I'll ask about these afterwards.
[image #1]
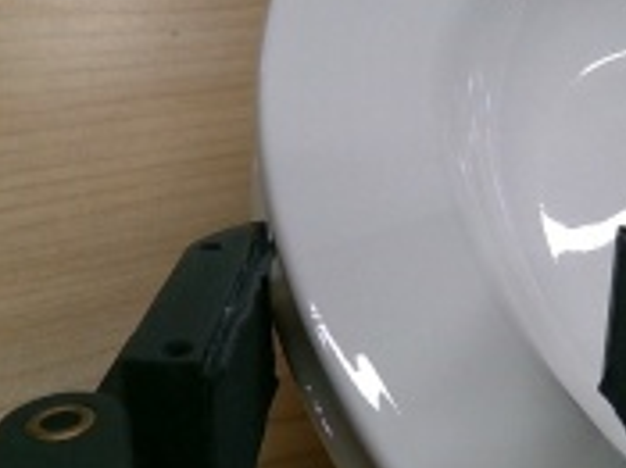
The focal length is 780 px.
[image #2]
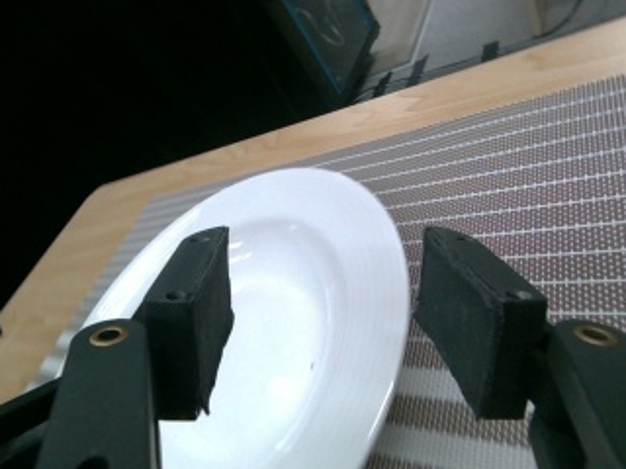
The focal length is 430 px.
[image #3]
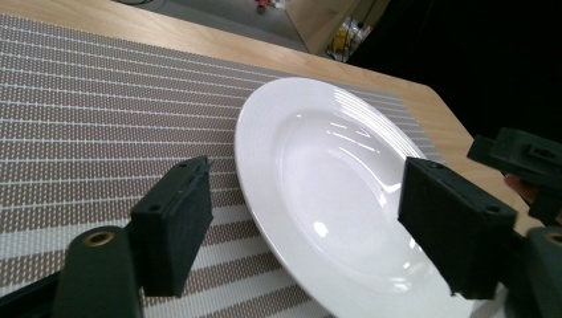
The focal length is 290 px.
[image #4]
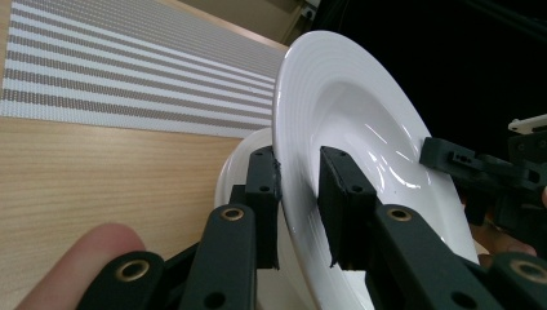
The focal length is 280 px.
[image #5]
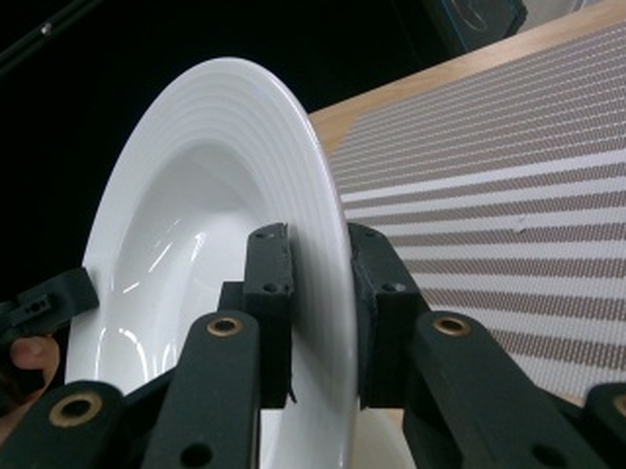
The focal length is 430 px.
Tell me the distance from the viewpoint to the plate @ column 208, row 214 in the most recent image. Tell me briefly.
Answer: The depth is 0.191m.
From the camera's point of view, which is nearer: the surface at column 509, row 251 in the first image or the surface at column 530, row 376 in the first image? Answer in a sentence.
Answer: The surface at column 530, row 376 in the first image is the nearer one.
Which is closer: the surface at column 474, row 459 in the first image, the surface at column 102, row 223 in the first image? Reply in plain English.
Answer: The surface at column 474, row 459 in the first image, by the look of it.
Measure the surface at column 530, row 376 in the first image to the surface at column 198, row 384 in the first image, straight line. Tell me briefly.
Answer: About 0.037m, straight-line.
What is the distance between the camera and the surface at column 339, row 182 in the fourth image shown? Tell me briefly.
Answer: Depth: 0.082m.
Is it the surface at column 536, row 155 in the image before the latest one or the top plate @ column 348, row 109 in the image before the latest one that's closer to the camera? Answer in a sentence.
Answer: The top plate @ column 348, row 109 in the image before the latest one is closer to the camera.
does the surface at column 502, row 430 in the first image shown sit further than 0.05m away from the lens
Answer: Yes.
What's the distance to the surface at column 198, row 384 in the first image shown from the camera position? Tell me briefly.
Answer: Looks like 0.067m.
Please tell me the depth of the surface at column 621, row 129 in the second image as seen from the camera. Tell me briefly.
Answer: It's roughly 0.189m from the lens.
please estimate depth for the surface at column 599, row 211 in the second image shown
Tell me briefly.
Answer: About 0.170m from the camera.
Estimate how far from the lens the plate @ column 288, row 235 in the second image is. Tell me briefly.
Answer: Depth: 0.227m.
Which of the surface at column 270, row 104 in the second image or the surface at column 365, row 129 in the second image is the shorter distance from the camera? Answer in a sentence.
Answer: The surface at column 365, row 129 in the second image is closer.
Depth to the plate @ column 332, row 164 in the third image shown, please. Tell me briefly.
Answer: Somewhere near 0.250m.
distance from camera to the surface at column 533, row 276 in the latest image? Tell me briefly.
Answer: Its depth is about 0.226m.
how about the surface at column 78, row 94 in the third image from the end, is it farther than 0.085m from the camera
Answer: Yes.
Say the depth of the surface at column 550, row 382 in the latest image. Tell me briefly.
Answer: Roughly 0.187m from the viewpoint.
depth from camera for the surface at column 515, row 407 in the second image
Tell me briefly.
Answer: The depth is 0.077m.
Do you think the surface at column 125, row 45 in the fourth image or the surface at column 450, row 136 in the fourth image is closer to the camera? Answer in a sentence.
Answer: The surface at column 125, row 45 in the fourth image is closer to the camera.
